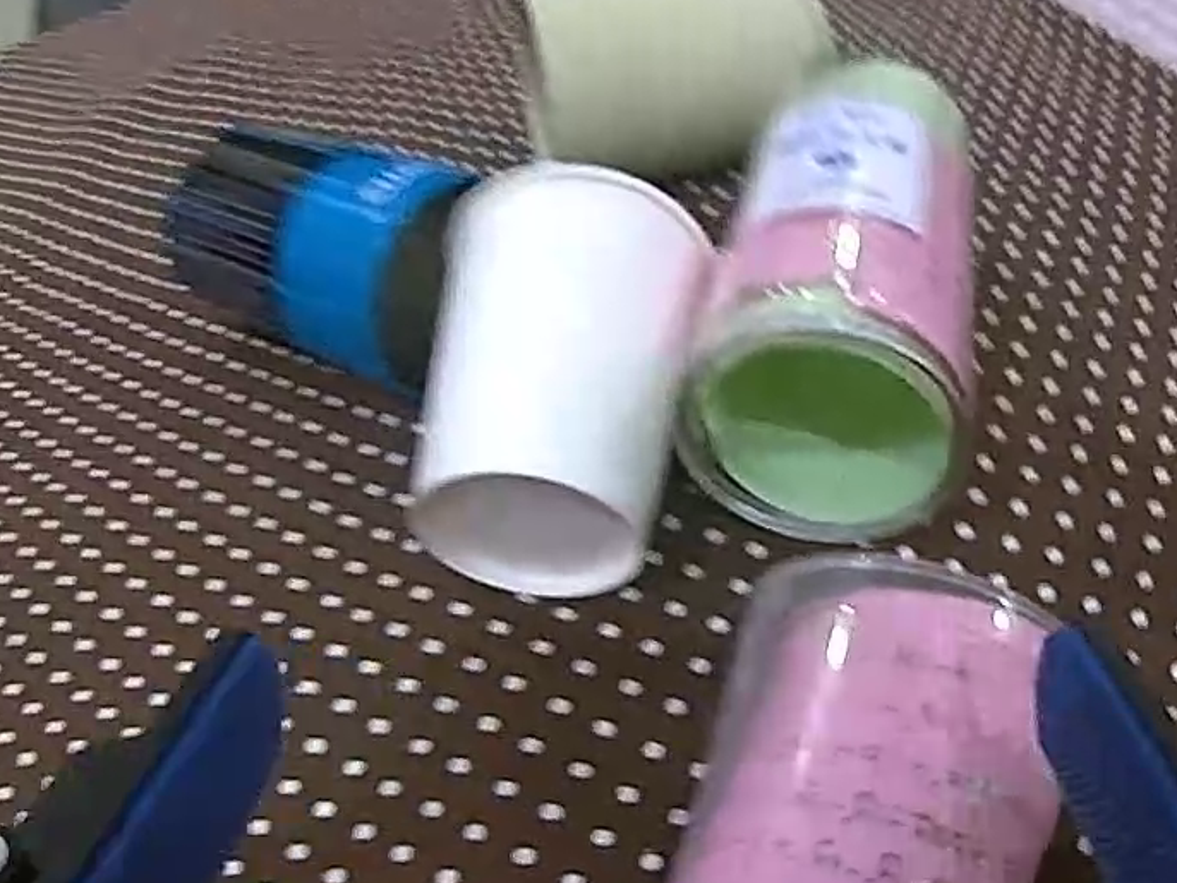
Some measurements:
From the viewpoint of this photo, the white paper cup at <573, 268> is 9.7 inches away.
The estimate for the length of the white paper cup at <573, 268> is 4.1 inches.
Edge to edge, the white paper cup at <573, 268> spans 2.3 inches.
